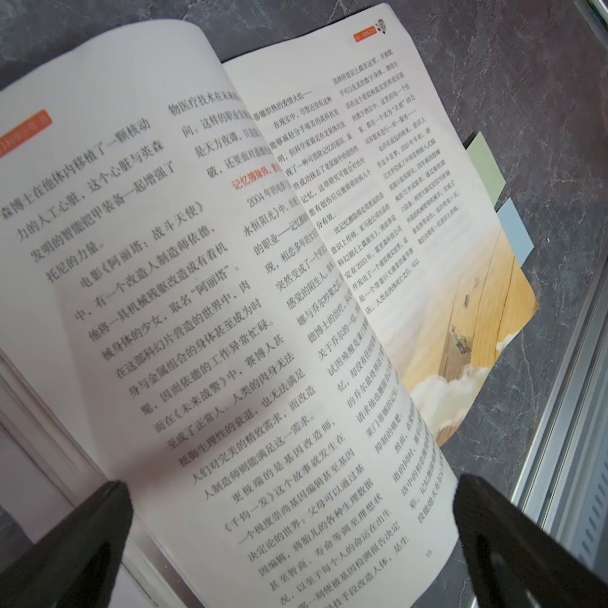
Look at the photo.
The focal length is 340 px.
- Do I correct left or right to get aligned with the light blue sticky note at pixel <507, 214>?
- right
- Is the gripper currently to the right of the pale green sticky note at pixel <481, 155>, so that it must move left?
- no
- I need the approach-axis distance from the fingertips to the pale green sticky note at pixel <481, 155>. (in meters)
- approximately 0.252 meters
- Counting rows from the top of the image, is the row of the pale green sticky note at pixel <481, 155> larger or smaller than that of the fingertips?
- smaller
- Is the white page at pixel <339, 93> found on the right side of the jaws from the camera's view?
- yes
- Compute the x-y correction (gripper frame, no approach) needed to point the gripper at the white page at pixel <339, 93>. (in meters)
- right 0.030 meters; up 0.101 meters
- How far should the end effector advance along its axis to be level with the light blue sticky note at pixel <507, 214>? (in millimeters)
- approximately 247 millimeters
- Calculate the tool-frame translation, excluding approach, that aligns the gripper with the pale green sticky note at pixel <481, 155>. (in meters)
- right 0.162 meters; up 0.061 meters
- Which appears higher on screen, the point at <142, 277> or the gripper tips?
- the point at <142, 277>
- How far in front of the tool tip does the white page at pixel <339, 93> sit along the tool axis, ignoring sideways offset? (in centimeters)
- approximately 19.5 centimeters
